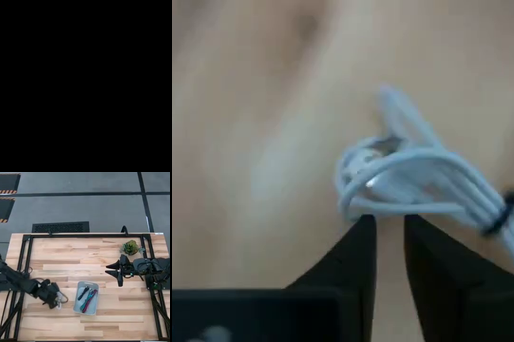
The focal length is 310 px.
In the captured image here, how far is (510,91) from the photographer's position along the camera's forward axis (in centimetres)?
13.0

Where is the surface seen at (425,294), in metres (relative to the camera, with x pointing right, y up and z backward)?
(0.022, -0.032, -0.079)

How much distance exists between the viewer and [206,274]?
11.9 centimetres

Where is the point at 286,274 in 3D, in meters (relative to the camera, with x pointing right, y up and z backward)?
(-0.022, -0.040, -0.120)

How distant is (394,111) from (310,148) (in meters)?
0.037

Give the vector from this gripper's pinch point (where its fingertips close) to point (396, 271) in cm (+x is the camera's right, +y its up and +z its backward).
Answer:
(0.5, -1.9, -1.1)

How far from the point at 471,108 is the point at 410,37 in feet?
0.132

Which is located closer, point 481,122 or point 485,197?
point 485,197

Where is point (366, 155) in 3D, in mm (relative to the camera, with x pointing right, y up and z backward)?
(9, 6, -118)

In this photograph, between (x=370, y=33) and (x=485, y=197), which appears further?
(x=370, y=33)

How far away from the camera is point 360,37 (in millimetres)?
129

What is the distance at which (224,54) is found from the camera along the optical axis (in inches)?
4.95

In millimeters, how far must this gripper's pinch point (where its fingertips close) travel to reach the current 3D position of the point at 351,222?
18

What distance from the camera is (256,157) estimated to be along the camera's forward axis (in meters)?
0.123

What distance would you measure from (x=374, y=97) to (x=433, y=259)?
76 mm

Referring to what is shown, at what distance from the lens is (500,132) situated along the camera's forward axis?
12.9 centimetres

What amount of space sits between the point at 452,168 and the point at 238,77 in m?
0.090

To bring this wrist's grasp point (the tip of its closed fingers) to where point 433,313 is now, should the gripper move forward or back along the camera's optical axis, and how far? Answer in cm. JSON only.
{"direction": "back", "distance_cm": 3.4}

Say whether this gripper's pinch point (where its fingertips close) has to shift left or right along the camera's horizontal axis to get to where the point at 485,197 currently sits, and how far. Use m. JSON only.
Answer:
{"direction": "right", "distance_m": 0.036}

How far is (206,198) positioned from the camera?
0.397 ft

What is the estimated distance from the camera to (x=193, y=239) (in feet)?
0.392

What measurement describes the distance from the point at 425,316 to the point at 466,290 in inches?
1.11

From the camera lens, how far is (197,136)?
0.403 feet

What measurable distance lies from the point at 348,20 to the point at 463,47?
0.051 meters
